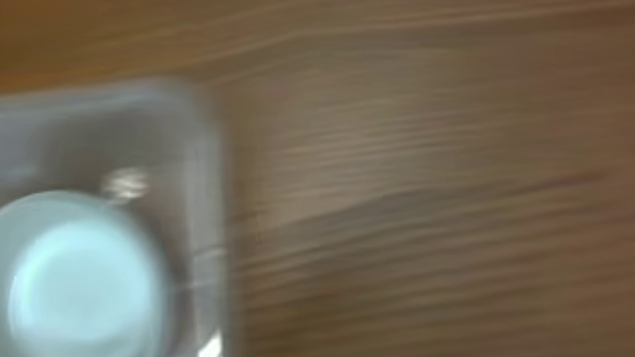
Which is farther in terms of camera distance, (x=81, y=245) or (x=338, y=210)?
(x=338, y=210)

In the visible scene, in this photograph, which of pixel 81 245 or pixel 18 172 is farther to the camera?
pixel 18 172

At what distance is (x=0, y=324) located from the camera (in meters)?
0.337

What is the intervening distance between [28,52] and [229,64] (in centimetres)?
13.5

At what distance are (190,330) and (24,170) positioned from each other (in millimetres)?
146

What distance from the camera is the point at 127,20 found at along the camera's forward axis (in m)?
0.401

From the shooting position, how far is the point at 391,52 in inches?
15.64

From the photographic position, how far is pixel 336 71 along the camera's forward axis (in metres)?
0.396

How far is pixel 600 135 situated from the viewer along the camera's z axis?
1.284 ft

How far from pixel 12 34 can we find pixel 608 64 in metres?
0.359

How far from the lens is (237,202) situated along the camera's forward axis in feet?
1.272

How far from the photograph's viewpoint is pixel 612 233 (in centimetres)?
38.5

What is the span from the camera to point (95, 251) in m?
0.357

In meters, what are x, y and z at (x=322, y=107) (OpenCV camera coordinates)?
(0.001, -0.042, 0.394)

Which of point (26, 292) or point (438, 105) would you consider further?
point (438, 105)

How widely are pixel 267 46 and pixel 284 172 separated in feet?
0.258

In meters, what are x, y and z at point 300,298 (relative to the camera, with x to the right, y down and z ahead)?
(-0.011, 0.071, 0.381)

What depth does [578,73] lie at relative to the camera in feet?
1.296

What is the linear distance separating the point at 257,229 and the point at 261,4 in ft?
0.454

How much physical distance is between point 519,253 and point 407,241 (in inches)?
2.39

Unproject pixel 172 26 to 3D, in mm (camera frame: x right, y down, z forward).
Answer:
(-92, -96, 400)
